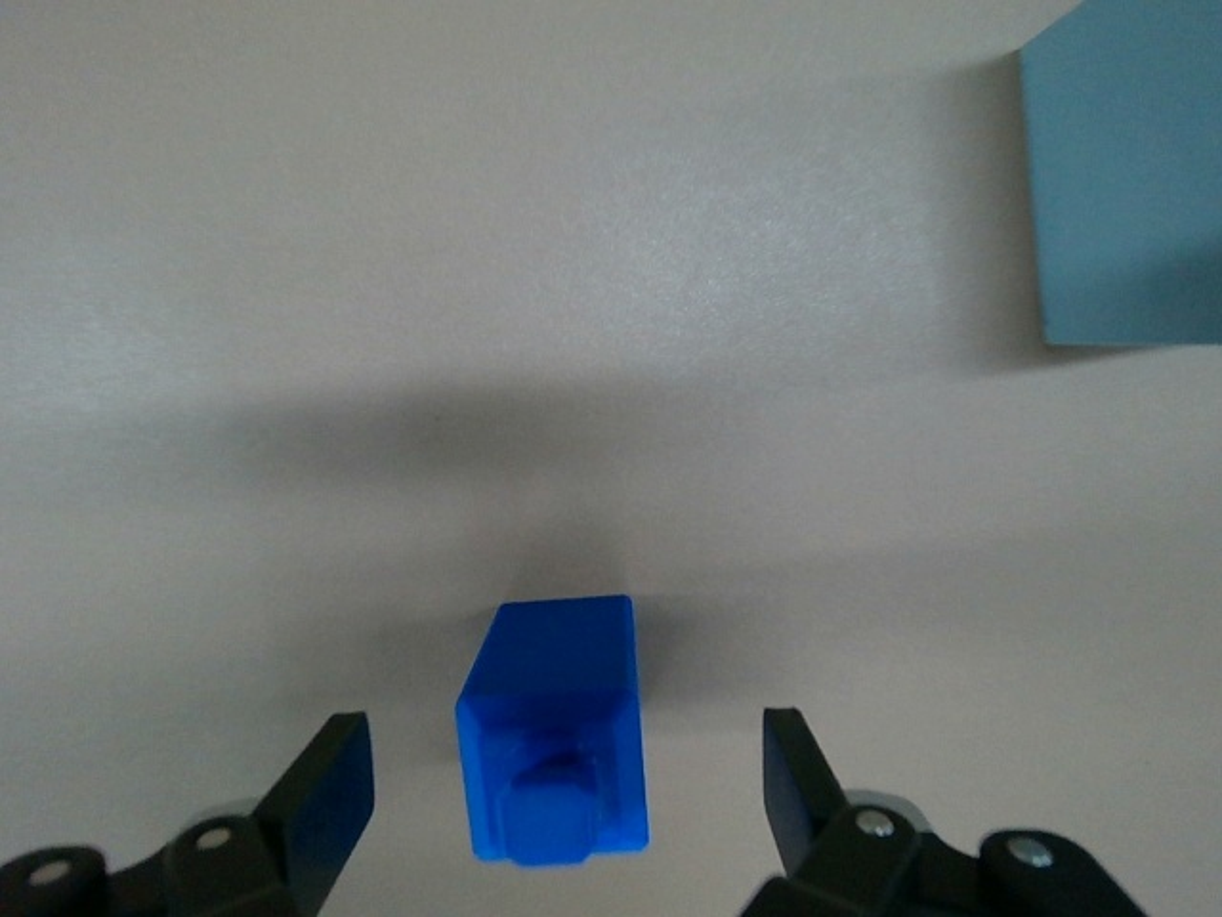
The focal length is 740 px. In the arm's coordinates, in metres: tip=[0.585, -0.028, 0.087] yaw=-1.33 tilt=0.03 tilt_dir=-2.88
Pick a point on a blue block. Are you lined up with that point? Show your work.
Blue block: pixel (548, 702)
Where the gripper would land: (591, 576)
Gap right in the image ≈ -0.007 m
Gap up in the image ≈ -0.009 m
Image right, in the arm's axes = (cos(yaw), sin(yaw)) = (cos(-1.33), sin(-1.33)) = (0.238, -0.971)
Image up, in the arm's axes = (-sin(yaw), cos(yaw)) = (0.971, 0.238)
Move = gap right × image right + gap up × image up = -0.007 × (0.238, -0.971) + (-0.009) × (0.971, 0.238) = (-0.010, 0.005) m
New position = tip + move = (0.585, -0.028) + (-0.010, 0.005) = (0.575, -0.023) m
Length of the move = √((-0.010)² + 0.005²) = 0.011 m
Lined up (within 0.02 m)? 0.011 < 0.02, so yes
